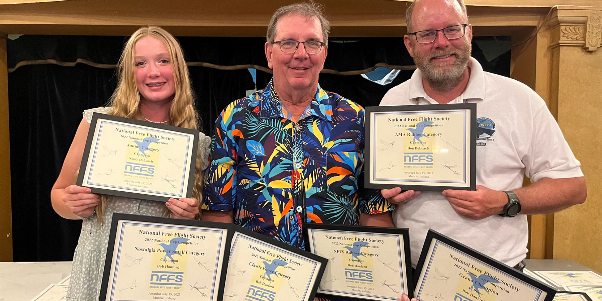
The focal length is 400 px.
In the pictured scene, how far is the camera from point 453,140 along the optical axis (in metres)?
1.44

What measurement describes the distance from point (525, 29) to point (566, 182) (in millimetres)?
2788

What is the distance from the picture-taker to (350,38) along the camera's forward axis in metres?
4.30

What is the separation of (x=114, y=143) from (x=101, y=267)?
0.50m

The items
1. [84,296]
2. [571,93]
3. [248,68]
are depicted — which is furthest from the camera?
[248,68]

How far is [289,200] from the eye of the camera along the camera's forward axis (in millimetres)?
1510

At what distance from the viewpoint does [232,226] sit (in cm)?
138

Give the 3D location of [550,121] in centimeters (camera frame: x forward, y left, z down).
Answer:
(155, -95, -11)

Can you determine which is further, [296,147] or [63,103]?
[63,103]

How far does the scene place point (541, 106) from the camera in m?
1.55

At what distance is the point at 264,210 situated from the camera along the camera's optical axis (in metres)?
1.52

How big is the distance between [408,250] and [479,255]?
0.23 metres

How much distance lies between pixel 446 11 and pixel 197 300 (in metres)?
1.43

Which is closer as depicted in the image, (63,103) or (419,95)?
(419,95)

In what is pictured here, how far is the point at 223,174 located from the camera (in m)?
1.56

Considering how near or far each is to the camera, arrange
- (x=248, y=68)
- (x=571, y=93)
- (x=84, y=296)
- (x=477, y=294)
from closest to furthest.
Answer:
(x=477, y=294) < (x=84, y=296) < (x=571, y=93) < (x=248, y=68)

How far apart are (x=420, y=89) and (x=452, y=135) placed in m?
0.32

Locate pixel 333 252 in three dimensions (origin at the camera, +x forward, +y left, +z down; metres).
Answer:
(1.46, -0.12, 0.37)

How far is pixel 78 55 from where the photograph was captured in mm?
4281

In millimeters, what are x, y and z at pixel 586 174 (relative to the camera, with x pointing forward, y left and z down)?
(3523, -2489, 206)

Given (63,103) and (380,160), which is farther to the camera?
(63,103)

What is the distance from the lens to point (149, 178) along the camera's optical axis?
1.51 meters

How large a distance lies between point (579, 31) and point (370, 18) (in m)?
1.78
